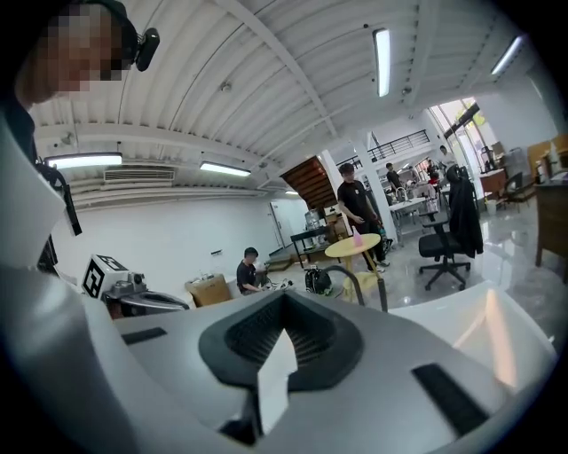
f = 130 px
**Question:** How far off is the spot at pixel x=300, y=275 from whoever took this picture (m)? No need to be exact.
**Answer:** Approx. 2.58 m.

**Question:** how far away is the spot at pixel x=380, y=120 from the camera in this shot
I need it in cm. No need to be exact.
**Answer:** Approx. 199 cm.

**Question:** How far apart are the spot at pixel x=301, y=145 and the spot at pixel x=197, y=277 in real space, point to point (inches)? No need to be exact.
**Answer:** Approx. 141 in.

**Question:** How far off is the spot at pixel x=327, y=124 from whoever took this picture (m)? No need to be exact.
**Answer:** Approx. 2.02 m.

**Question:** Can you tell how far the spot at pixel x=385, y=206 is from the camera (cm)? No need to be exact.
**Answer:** Approx. 222 cm.

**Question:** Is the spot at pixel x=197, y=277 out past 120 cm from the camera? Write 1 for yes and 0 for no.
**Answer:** 1

